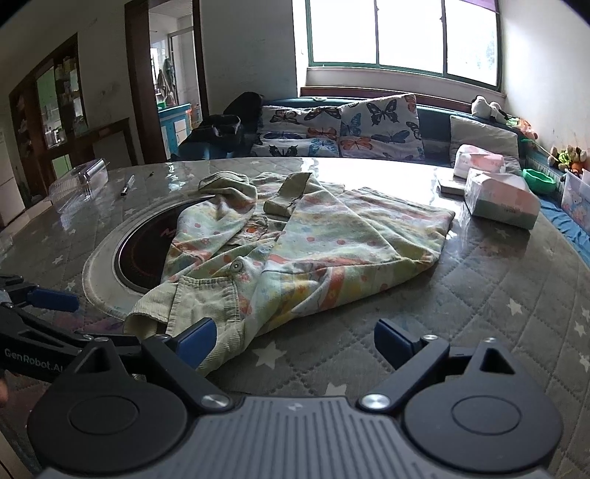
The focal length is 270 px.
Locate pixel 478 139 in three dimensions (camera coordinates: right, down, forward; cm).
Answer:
(132.6, -84.0, 152.4)

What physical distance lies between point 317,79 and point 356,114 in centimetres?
94.1

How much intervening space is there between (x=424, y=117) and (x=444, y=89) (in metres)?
0.875

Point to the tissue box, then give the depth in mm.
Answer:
(500,203), 324 mm

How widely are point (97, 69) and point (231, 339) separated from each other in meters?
3.384

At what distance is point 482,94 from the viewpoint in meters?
1.913

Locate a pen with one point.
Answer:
(127,185)

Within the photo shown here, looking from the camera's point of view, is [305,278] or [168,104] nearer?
[305,278]

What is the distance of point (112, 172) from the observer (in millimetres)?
708

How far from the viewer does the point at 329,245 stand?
29.4 cm

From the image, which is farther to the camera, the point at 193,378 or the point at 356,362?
the point at 356,362

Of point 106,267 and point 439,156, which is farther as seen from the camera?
point 439,156

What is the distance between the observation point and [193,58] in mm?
3336

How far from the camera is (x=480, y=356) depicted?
6.7 centimetres

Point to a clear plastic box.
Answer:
[79,180]

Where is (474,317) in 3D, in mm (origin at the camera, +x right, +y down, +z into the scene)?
(167, 57, 210)

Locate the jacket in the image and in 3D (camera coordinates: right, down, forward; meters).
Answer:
(295, 251), at (0.000, -0.004, 0.285)

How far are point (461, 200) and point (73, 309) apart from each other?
1.864ft

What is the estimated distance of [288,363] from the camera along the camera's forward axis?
19.4 centimetres

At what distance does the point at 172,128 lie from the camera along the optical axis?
307.2 cm

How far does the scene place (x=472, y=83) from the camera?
196.6 cm
